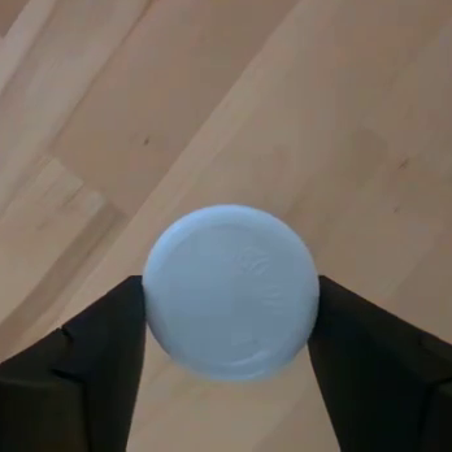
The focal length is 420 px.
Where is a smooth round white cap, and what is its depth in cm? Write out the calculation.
Position in the image: (233, 292)
Endpoints: (144, 292), (318, 292)
Apparent size = 318 − 144 = 174 px
Physical size ≈ 3.9 cm
Depth = focal length × physical size ÷ apparent size = 420 × 3.9 ÷ 174 = 9.4 cm
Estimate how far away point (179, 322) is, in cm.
9.4
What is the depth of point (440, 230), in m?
0.147
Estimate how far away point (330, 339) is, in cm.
8.7
